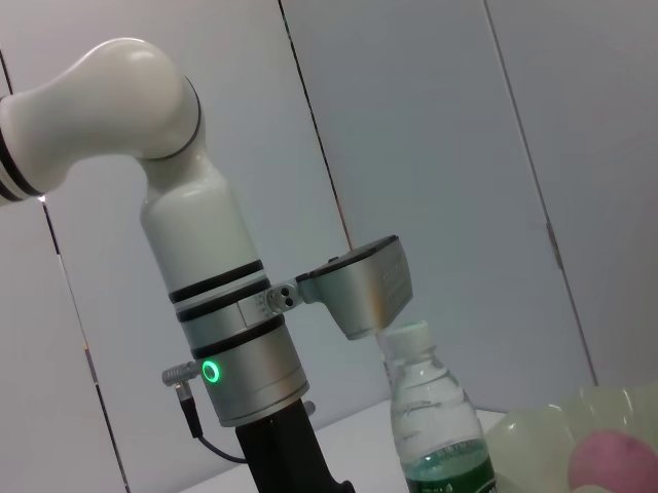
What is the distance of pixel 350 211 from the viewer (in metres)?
0.955

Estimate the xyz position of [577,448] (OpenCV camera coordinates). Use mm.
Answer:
(187, 156, 488)

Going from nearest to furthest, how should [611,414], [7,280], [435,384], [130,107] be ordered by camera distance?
1. [130,107]
2. [435,384]
3. [611,414]
4. [7,280]

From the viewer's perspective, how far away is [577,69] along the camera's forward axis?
1.796ft

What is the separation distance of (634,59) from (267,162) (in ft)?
1.821

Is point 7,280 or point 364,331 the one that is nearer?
point 364,331

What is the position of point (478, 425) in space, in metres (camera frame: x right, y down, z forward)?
(0.097, 0.121, 0.425)

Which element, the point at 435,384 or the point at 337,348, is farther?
the point at 337,348

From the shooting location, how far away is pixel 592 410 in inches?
22.22

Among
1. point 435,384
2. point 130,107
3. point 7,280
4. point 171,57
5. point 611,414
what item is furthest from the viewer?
point 171,57

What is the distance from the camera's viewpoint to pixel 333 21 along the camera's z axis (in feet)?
2.825

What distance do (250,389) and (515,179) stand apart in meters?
0.390

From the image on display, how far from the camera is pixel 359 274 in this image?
0.367m

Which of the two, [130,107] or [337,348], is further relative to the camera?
[337,348]

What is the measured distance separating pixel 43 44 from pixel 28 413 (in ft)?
1.550

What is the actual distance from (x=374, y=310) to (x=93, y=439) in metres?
0.578

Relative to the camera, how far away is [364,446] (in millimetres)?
787

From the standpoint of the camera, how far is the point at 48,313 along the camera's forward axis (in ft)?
2.594

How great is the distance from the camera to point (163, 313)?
852 mm

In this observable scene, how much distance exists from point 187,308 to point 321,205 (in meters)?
0.598

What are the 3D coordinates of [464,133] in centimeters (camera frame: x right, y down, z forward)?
(14.2, -12.8, 69.1)

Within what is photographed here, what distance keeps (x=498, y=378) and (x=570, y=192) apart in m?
0.267

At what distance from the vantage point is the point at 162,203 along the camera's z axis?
38.3cm
